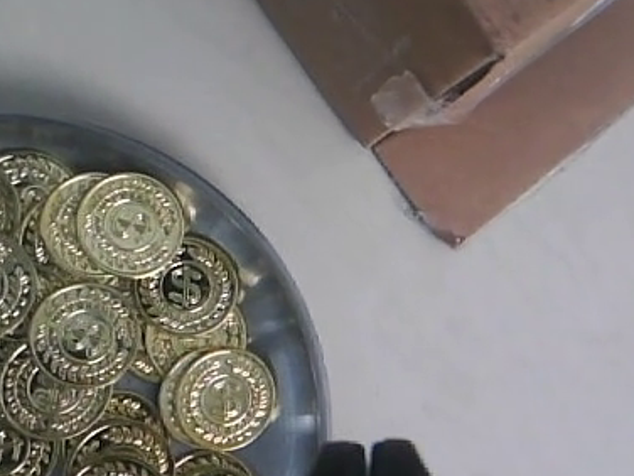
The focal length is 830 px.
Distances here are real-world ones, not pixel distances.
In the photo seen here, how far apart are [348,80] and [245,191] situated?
54 millimetres

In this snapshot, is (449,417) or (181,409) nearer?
(181,409)

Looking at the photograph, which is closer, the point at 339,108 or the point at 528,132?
the point at 339,108

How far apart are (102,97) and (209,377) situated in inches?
4.01

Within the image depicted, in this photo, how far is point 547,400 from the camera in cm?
32.7

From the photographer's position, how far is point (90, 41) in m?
0.291

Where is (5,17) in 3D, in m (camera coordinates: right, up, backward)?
(-0.102, 0.072, -0.284)

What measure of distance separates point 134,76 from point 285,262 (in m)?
0.083

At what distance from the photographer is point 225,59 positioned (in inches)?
12.03

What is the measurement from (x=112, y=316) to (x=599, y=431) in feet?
0.650

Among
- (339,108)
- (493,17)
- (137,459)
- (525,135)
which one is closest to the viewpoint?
(493,17)

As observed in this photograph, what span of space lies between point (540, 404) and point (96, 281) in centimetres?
17.6

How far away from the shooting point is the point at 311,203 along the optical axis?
0.308m

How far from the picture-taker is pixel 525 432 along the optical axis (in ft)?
1.056

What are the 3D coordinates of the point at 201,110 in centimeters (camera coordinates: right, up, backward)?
(-4.1, 4.5, -30.0)

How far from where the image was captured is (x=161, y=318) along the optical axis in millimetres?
278

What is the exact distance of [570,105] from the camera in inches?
13.69

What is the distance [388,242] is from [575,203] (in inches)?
3.46

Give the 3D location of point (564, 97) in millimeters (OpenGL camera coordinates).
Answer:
(104, 59, -347)

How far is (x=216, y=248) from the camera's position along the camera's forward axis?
0.286m

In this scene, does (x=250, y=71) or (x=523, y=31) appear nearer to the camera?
(x=523, y=31)

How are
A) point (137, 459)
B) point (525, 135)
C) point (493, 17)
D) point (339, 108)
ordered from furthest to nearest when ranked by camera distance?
point (525, 135) → point (339, 108) → point (137, 459) → point (493, 17)

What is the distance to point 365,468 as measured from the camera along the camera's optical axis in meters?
0.105
